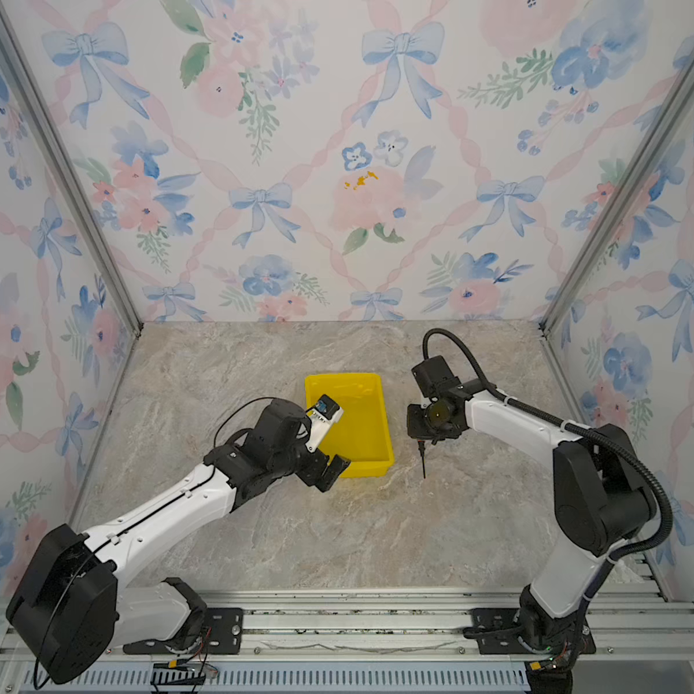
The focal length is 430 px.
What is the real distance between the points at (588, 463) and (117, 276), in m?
1.089
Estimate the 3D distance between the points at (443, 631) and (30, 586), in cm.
66.3
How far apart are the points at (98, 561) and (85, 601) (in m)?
0.036
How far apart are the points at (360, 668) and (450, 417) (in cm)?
44.8
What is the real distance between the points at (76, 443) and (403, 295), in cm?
89.2
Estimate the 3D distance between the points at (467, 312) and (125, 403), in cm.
95.1
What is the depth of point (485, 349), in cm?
117.2
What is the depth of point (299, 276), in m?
1.138
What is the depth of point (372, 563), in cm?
83.0
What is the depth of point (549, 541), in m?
0.856
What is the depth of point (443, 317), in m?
1.248
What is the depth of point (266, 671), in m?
0.723
